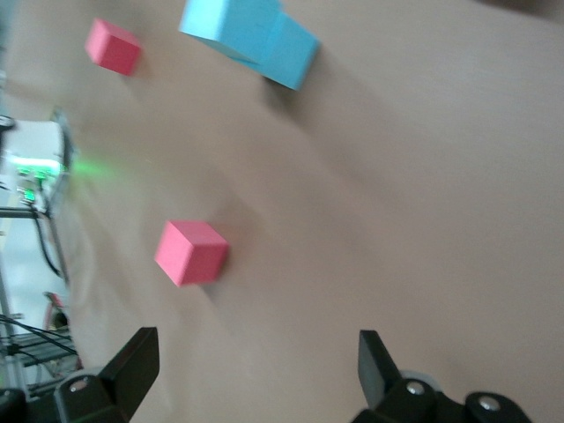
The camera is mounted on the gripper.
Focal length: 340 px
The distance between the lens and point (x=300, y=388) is 36.8 cm.
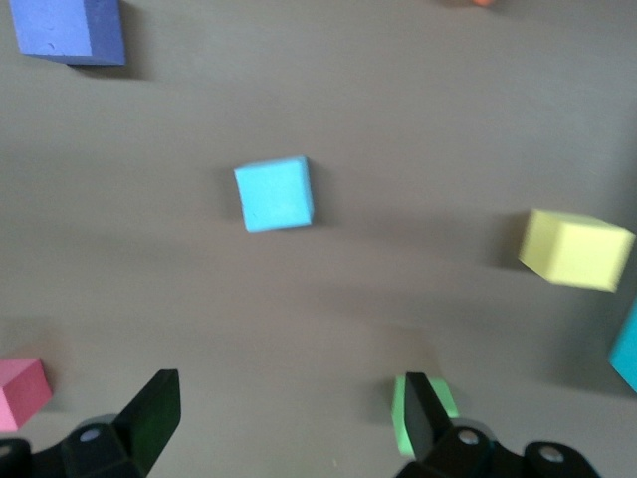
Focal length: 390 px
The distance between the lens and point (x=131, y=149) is 41.1 cm.
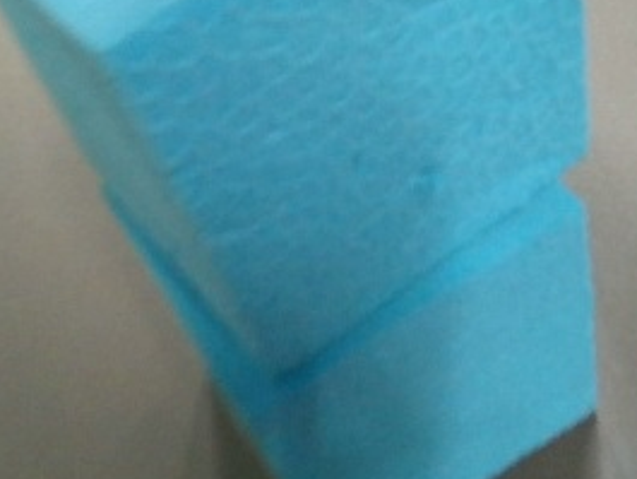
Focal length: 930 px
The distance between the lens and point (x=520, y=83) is 11.7 cm.
